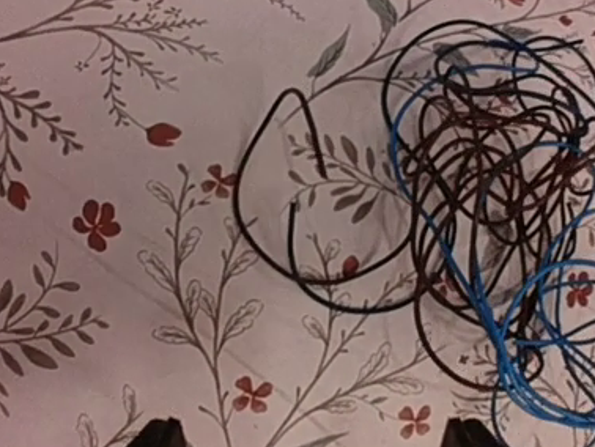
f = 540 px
**Depth to the surface at (495, 288), please.**
0.204 m

**distance from camera to the surface at (255, 279)?**
0.186 m

**Which is the far one, the surface at (88, 358) or the surface at (432, 142)?**
the surface at (432, 142)

**how much behind the surface at (147, 254) is the surface at (485, 8)**
0.041 m

**Estimate the distance between the camera and the surface at (251, 205).**
0.189 m

**Determine the distance from the surface at (495, 288) to the surface at (485, 8).**
0.125 m

**The surface at (432, 142) and the surface at (88, 358): distance?**
0.151 m

**Can you estimate how far the surface at (251, 205) is from the surface at (255, 279)?**
0.026 m

